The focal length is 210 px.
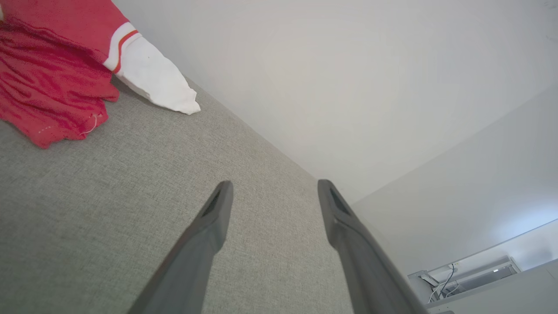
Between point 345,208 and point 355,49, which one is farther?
point 355,49

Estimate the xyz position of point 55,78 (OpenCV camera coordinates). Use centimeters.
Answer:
(-16.6, -5.4, 15.0)

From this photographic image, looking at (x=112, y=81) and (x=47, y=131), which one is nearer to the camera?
(x=47, y=131)

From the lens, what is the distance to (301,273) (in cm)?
24.1

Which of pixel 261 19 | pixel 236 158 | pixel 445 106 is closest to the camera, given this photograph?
pixel 236 158

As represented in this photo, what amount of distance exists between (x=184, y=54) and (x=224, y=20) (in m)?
0.121

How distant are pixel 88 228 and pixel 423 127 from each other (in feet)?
2.431

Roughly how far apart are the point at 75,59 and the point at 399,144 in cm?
73.2

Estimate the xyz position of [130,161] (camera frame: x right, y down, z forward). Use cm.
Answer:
(-13.0, 0.9, 18.6)

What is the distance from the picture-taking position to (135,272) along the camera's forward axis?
0.473 feet

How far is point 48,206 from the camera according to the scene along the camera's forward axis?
13.2 cm

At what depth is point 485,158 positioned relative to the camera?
685 mm

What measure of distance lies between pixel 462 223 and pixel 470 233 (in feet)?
0.405

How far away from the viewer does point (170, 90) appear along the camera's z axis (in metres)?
0.256

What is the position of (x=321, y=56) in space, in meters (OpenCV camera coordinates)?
(0.098, -0.217, 0.487)

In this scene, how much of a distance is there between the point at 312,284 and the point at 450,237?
1.103 meters

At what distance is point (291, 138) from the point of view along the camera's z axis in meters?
0.639

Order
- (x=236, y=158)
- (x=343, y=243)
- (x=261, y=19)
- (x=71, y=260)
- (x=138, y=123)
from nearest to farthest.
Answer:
(x=343, y=243), (x=71, y=260), (x=138, y=123), (x=236, y=158), (x=261, y=19)

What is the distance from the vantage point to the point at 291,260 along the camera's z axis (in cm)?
24.2

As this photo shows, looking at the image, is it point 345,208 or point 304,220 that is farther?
point 304,220

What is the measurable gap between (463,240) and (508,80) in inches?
33.13

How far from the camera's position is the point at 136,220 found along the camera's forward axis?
16.3cm

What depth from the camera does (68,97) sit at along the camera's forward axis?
0.157 m
